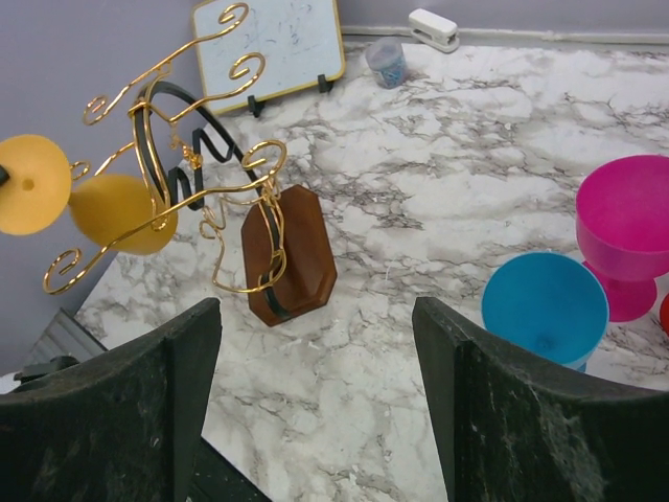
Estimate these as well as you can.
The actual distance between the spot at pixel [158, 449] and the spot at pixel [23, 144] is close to 12.2 in.
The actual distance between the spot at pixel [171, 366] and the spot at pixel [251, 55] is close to 30.3 in.
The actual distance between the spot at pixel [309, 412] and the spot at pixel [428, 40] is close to 24.0 in.
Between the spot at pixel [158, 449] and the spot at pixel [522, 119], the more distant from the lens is the spot at pixel [522, 119].
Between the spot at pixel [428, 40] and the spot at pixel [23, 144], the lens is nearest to the spot at pixel [23, 144].
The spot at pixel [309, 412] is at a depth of 19.5 in.
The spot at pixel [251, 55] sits 29.7 in from the camera.
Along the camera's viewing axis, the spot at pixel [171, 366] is 3.9 in out.
